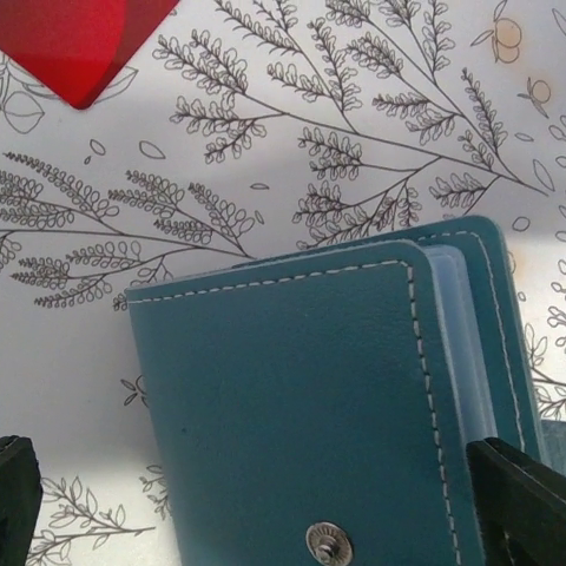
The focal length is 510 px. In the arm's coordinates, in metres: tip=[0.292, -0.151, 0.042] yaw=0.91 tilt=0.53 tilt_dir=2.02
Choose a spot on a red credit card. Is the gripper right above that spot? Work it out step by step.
Red credit card: pixel (71, 40)
Going straight down, the gripper lands at: (251, 466)
Error right in the picture ≈ -0.035 m
Error up in the picture ≈ 0.096 m
Picture right, in the arm's axes = (cos(yaw), sin(yaw)) = (cos(0.91), sin(0.91)) = (0.614, 0.790)
Picture up, in the arm's axes = (-sin(yaw), cos(yaw)) = (-0.790, 0.614)
Move = error right × picture right + error up × picture up = -0.035 × (0.614, 0.790) + 0.096 × (-0.790, 0.614) = (-0.097, 0.031) m
New position = tip + move = (0.292, -0.151) + (-0.097, 0.031) = (0.195, -0.120) m
Length of the move = √((-0.097)² + 0.031²) = 0.102 m
Lined up (within 0.02 m)? 0.102 ≥ 0.02, so no
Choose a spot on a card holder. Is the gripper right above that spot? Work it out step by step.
Card holder: pixel (331, 359)
Going straight down, the gripper lands at: (251, 466)
Error right in the picture ≈ 0.010 m
Error up in the picture ≈ 0.021 m
Picture right, in the arm's axes = (cos(yaw), sin(yaw)) = (cos(0.91), sin(0.91)) = (0.614, 0.790)
Picture up, in the arm's axes = (-sin(yaw), cos(yaw)) = (-0.790, 0.614)
Move = error right × picture right + error up × picture up = 0.010 × (0.614, 0.790) + 0.021 × (-0.790, 0.614) = (-0.010, 0.021) m
New position = tip + move = (0.292, -0.151) + (-0.010, 0.021) = (0.282, -0.130) m
Length of the move = √((-0.010)² + 0.021²) = 0.023 m
Lined up (within 0.02 m)? 0.023 ≥ 0.02, so no
